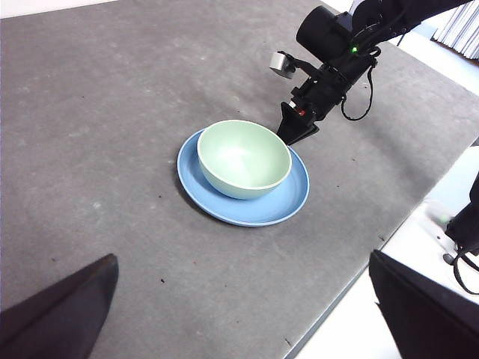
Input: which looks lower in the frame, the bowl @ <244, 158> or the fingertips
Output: The fingertips are lower in the frame.
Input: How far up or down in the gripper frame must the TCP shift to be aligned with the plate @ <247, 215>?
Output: It's 140 mm down.
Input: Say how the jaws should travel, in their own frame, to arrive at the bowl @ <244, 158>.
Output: Go 2 mm left, 88 mm down and 418 mm forward.
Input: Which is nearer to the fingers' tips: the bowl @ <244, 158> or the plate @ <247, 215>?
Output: The plate is closer.
